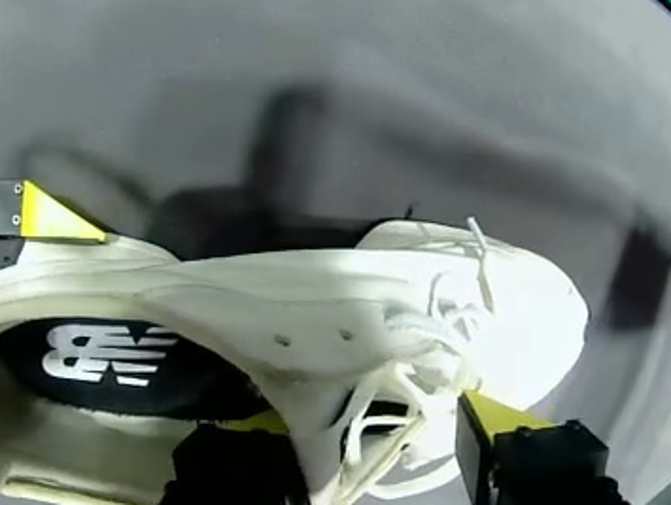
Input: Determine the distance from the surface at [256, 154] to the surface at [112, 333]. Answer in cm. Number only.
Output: 10.0
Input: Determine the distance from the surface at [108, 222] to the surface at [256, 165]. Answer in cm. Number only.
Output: 7.4
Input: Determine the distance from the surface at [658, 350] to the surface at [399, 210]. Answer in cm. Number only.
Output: 30.6
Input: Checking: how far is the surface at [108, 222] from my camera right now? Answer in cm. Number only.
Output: 16.1
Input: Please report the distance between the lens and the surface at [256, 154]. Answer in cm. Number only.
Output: 17.7
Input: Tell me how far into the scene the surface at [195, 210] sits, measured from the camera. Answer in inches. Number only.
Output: 6.8
